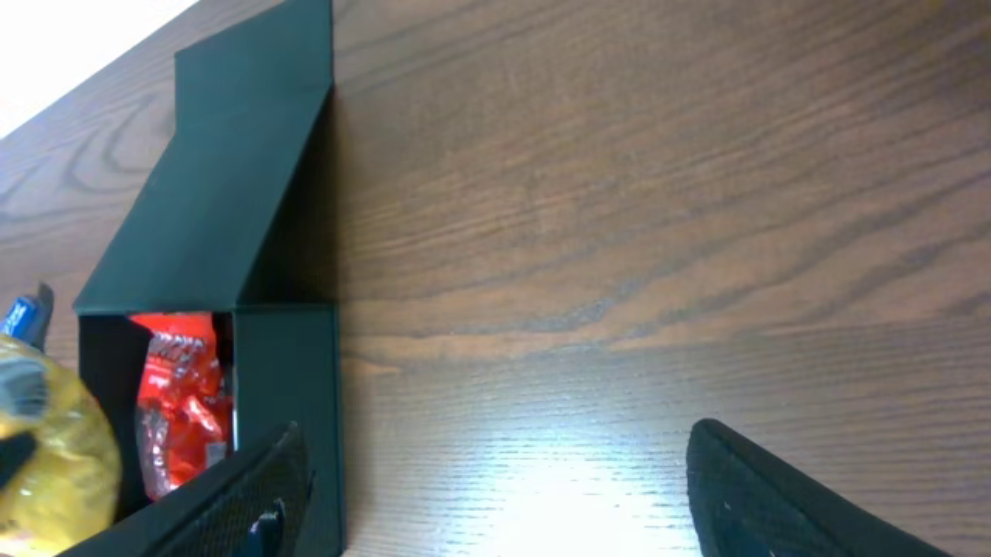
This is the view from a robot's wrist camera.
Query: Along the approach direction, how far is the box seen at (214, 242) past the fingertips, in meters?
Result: 0.24 m
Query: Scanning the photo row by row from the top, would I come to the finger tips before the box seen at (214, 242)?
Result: nope
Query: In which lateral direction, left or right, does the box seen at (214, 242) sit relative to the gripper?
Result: left
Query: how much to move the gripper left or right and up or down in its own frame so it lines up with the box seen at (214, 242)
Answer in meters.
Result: left by 0.19 m and down by 0.05 m
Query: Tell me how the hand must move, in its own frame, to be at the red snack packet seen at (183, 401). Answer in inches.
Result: left by 9 in, down by 7 in and forward by 9 in
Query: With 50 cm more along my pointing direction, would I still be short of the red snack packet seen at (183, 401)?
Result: nope
